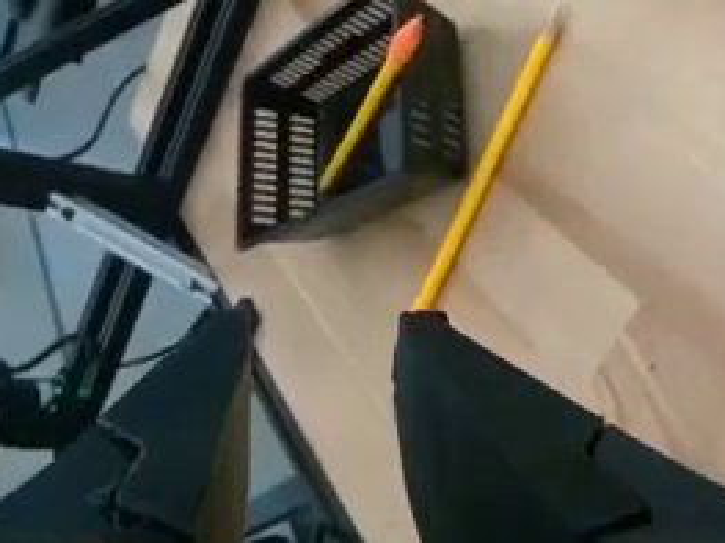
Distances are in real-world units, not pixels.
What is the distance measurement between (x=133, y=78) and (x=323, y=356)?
433 millimetres

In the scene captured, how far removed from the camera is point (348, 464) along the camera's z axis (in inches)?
19.72

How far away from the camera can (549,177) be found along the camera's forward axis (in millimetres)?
408

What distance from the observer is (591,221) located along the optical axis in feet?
1.267

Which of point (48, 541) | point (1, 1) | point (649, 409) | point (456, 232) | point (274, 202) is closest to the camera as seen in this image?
point (48, 541)

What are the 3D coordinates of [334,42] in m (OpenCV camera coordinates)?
(-0.016, -0.129, 0.497)

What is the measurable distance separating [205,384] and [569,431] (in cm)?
3.2

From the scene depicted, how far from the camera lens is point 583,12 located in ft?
1.325

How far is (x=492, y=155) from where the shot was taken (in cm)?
43.0

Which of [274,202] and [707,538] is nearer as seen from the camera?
[707,538]

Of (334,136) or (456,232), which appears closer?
(456,232)

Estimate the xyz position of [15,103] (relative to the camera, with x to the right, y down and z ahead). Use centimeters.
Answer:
(-28.9, -13.9, 70.9)

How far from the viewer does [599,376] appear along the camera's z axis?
14.72 inches

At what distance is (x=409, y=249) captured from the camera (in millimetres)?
480

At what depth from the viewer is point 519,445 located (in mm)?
76

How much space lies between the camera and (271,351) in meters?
0.587

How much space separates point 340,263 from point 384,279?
4.5cm

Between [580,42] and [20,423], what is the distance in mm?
624

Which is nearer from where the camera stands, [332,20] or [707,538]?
[707,538]

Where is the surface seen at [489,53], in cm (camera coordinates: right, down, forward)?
(6.2, -10.9, 44.9)

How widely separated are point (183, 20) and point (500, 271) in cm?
46.1

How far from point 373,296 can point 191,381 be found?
1.379ft

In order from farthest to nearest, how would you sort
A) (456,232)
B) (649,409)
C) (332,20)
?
(332,20) > (456,232) > (649,409)
